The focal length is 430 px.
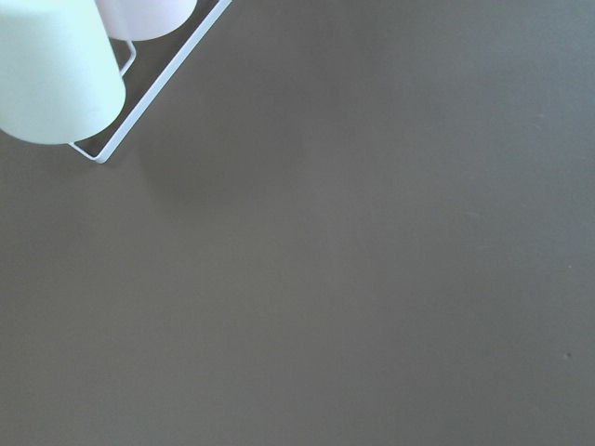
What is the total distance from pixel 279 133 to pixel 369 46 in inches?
3.61

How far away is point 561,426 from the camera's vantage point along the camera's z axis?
10.90 inches

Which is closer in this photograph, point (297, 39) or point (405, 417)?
point (405, 417)

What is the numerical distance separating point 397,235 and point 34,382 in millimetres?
258

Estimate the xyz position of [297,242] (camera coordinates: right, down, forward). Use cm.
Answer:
(-0.1, 1.1, 29.3)

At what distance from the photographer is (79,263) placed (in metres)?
0.287

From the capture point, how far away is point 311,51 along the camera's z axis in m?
0.313

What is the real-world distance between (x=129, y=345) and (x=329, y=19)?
26.8cm

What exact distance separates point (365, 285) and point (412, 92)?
14.0cm

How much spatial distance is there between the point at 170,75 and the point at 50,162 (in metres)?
0.101

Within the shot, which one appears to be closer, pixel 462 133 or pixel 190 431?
pixel 190 431

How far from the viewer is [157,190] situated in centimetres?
29.3

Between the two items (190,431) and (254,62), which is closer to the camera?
(190,431)

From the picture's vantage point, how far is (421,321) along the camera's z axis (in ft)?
0.933

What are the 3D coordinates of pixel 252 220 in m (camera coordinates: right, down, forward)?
(-0.031, -0.003, 0.296)

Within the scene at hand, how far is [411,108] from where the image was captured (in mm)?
304

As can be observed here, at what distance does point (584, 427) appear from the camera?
27.7 cm

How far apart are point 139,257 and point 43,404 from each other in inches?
4.47

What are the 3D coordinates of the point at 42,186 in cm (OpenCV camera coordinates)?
(-17.1, -2.6, 28.9)

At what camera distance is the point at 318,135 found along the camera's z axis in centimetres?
30.2

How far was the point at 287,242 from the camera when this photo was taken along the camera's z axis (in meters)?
0.293
